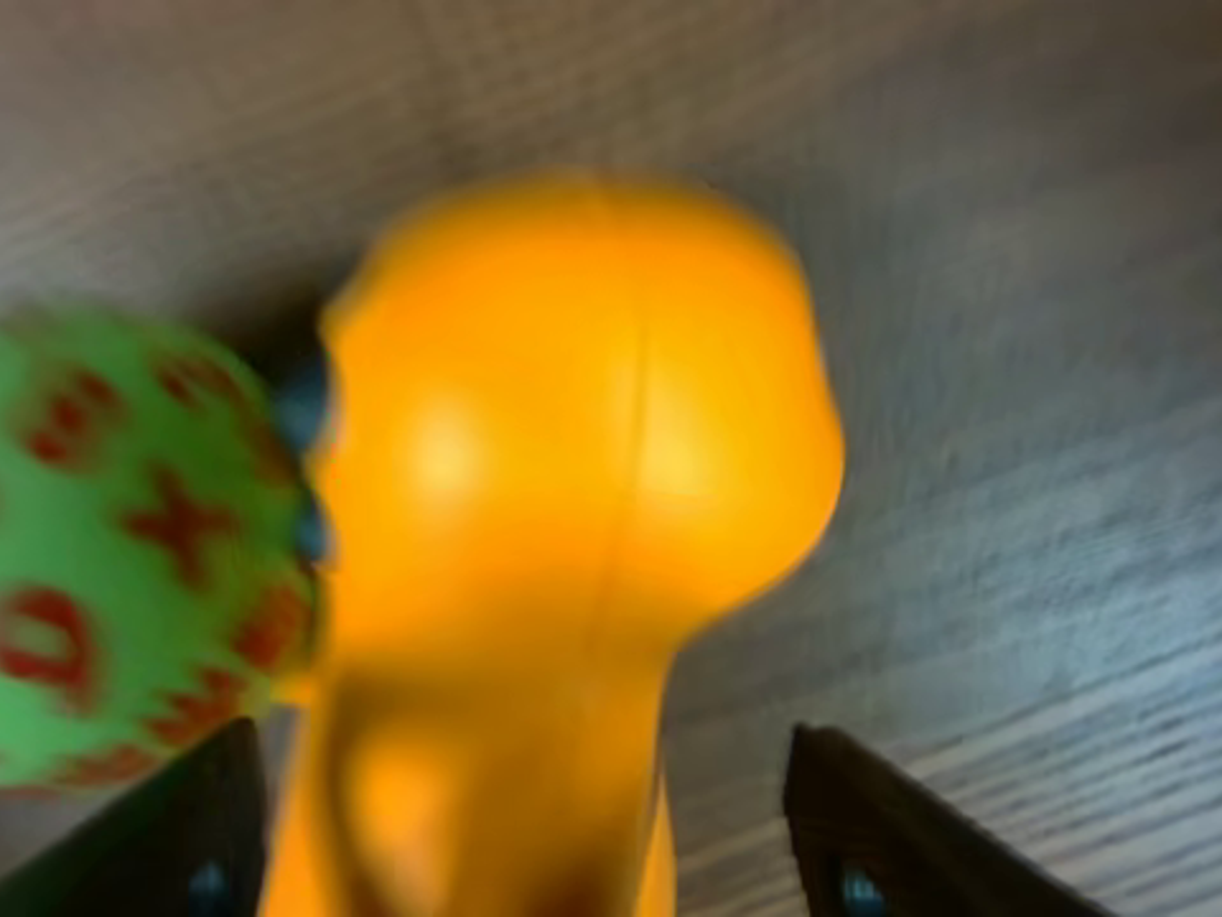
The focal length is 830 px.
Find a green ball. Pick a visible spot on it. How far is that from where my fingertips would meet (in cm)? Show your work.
Where the fingertips would meet: pixel (545, 759), depth ≈ 9.5 cm
Green ball: pixel (36, 589), depth ≈ 8.3 cm
Ahead = object depth − fingertip depth = 8.3 − 9.5 = -1.2 cm
Right of the fingertips ≈ -5.1 cm
Down from the fingertips ≈ -2.1 cm
Straight-line distance = √(ahead² + right² + down²) = √((-1.2)² + (-5.1)² + (-2.1)²) = 5.6 cm
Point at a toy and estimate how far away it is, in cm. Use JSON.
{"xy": [581, 462], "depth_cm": 8.4}
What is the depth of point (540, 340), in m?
0.08
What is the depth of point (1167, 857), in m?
0.16
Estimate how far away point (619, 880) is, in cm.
9.1
